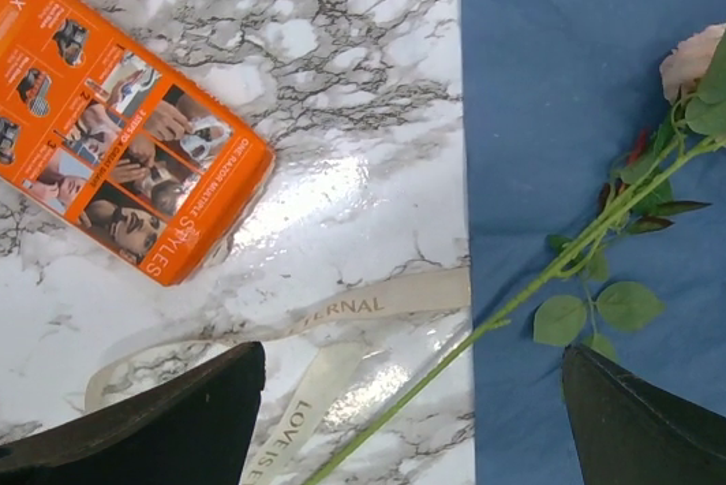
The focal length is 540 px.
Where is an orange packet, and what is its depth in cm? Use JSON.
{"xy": [116, 131], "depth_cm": 28.4}
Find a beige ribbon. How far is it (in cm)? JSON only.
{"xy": [362, 306], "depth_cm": 32.6}
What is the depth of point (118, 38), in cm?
27.9
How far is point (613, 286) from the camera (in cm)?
34.7
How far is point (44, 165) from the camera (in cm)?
28.3
